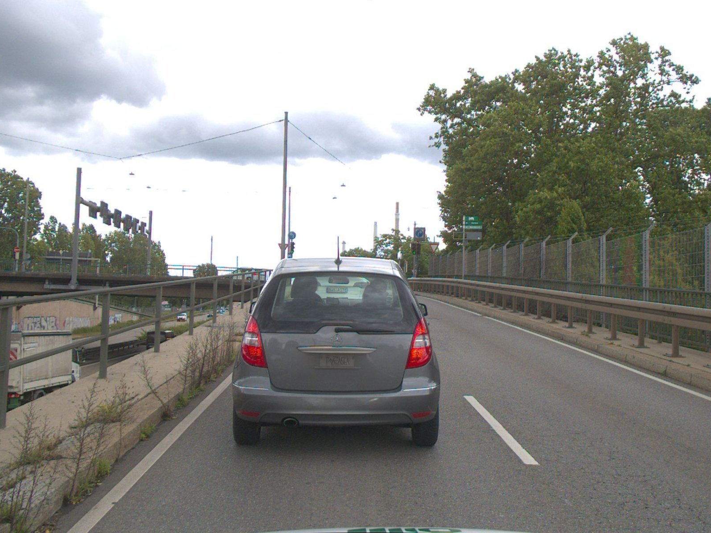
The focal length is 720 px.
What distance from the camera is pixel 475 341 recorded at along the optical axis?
1460cm

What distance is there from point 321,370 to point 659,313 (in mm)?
8374

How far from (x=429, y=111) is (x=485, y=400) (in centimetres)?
3732

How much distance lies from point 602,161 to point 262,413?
107 ft

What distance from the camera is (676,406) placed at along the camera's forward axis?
8.14m

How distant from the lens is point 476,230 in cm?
4030

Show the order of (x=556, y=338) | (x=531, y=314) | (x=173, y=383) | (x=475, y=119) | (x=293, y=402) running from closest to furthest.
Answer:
(x=293, y=402) → (x=173, y=383) → (x=556, y=338) → (x=531, y=314) → (x=475, y=119)

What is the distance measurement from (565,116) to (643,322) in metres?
28.7

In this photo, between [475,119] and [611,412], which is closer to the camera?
[611,412]

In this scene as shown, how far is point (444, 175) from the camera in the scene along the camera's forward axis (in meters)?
35.9

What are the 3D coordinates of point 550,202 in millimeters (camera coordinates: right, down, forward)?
(8555, -2669, 31361)

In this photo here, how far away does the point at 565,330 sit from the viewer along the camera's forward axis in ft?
51.9

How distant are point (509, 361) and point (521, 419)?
4.45 m

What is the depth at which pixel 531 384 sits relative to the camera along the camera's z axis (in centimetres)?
952

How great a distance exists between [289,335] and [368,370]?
0.69 metres

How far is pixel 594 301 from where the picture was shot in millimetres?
15246

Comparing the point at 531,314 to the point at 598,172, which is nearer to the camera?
the point at 531,314

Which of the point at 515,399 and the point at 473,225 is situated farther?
the point at 473,225

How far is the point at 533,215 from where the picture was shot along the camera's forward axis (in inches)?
1239

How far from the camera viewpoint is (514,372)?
1049 centimetres

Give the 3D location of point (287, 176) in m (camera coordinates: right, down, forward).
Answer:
(-4.85, -6.15, 51.26)

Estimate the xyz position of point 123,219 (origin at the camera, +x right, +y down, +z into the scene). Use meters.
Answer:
(-21.72, -4.19, 67.59)

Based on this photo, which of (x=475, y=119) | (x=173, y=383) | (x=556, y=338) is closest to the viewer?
(x=173, y=383)
